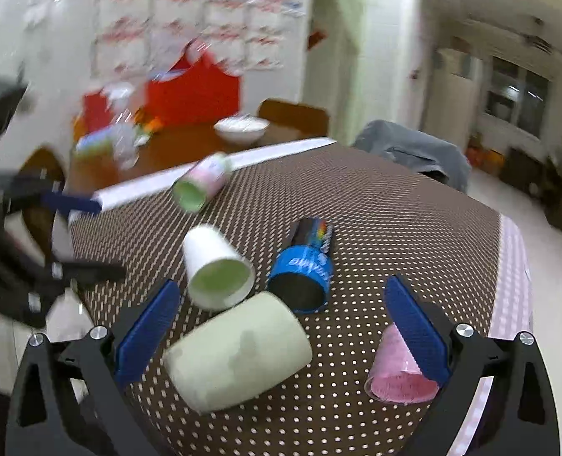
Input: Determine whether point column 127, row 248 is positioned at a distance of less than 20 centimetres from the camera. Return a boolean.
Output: False
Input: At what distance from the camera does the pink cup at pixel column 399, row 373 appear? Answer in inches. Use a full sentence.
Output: Relative to the camera, the pink cup at pixel column 399, row 373 sits at a depth of 6.7 inches.
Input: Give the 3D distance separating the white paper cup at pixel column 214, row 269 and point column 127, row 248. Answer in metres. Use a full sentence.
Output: The segment joining the white paper cup at pixel column 214, row 269 and point column 127, row 248 has a length of 0.181 metres.
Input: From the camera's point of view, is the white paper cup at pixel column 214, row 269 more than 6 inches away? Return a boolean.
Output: True
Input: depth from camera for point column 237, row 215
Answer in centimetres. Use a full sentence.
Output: Along the camera's viewing axis, point column 237, row 215 is 43.1 centimetres out.
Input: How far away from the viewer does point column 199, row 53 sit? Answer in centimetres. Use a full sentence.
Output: The depth of point column 199, row 53 is 95.9 centimetres.
